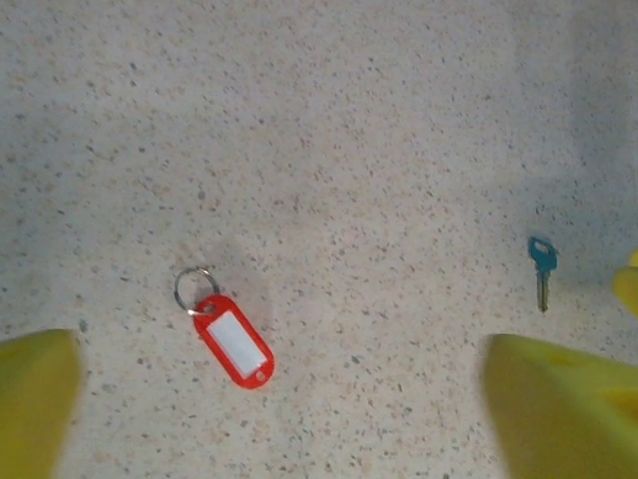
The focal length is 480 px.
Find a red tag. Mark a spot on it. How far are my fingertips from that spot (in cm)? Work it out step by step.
Where the fingertips would meet: at (278, 358), depth: about 9.3 cm
Red tag: at (238, 346), depth: about 22.7 cm
Forward = object depth - fingertip depth = 22.7 - 9.3 = 13.4 cm
Right of the fingertips: about -1.7 cm
Down from the fingertips: about 4.4 cm
Total distance = sqrt(forward^2 + right^2 + down^2) = sqrt(13.4^2 + (-1.7)^2 + 4.4^2) = 14.2 cm
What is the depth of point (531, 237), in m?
0.34
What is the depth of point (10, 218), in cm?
21.4
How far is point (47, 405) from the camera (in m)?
0.08
